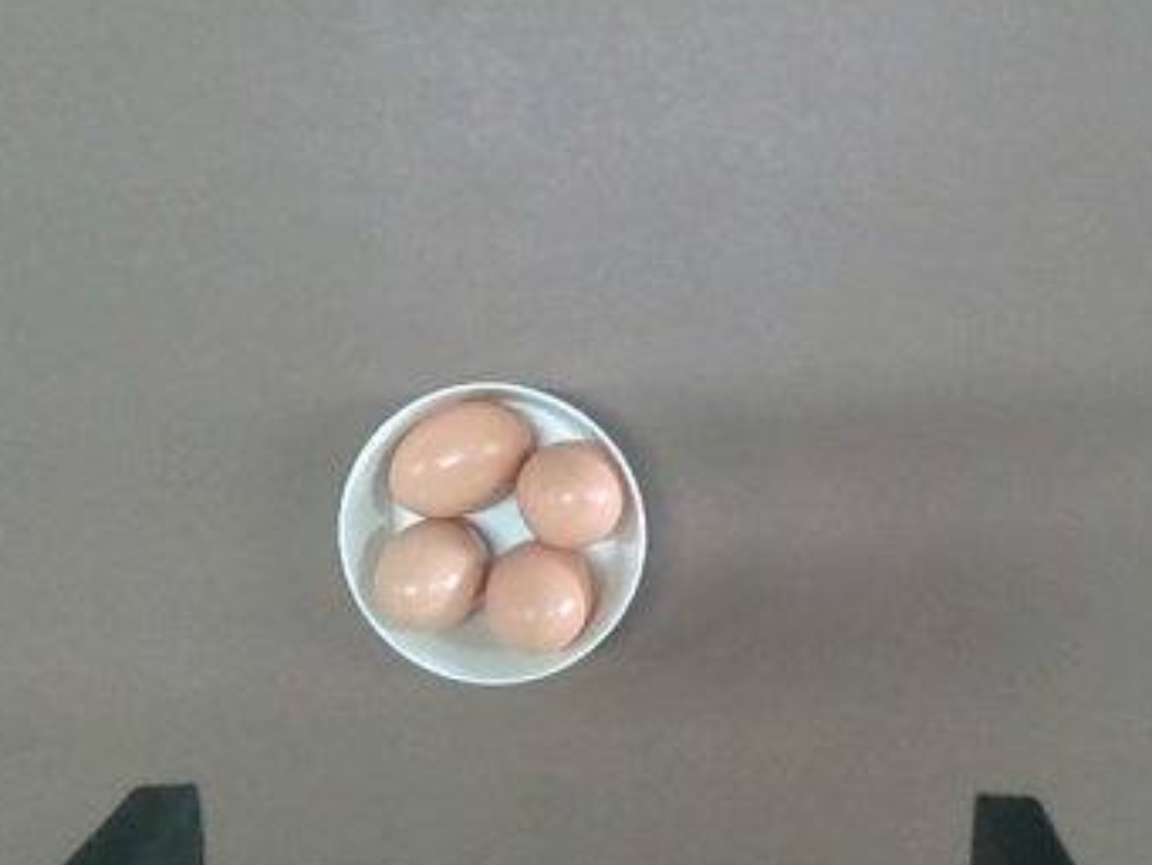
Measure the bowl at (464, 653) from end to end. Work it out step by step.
Real size ≈ 12.1 cm
Endpoints: (339, 533), (646, 533)
Size in pixels = 646 - 339 = 307 px
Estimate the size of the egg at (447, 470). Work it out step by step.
Real size ≈ 5.4 cm
Endpoints: (411, 507), (509, 409)
Size in pixels = √((509 - 411)² + (507 - 409)²) = 139 px
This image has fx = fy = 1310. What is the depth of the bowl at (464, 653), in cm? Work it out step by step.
Depth = focal length · real size / size in pixels = 1310 · 12.1 / 307 = 51.6 cm
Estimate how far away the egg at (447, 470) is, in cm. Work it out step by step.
Depth = focal length · real size / size in pixels = 1310 · 5.4 / 139 = 50.9 cm
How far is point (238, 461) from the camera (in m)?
0.550
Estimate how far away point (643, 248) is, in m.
0.540
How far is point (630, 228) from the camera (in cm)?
53.9
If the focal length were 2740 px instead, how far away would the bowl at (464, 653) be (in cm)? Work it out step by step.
Depth = focal length · real size / size in pixels = 2740 · 12.1 / 307 = 108.0 cm
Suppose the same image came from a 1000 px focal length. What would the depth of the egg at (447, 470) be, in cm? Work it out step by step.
Depth = focal length · real size / size in pixels = 1000 · 5.4 / 139 = 38.8 cm
